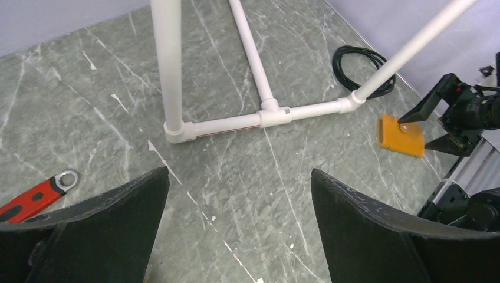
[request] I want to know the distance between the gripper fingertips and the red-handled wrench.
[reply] Roughly 372 mm.
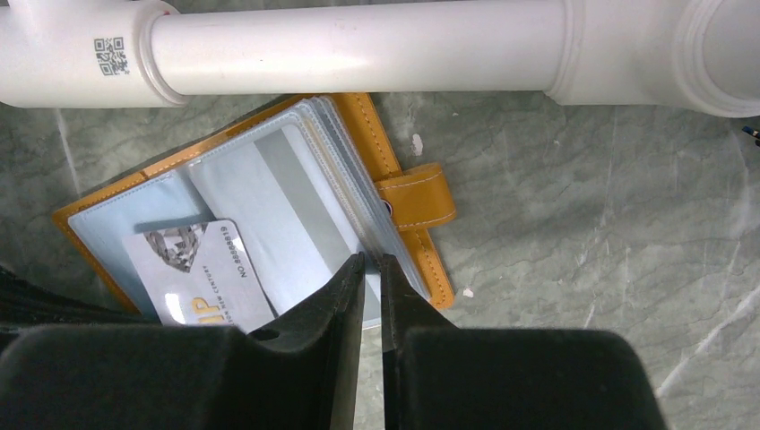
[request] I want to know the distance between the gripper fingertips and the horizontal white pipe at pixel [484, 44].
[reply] Roughly 84 mm.
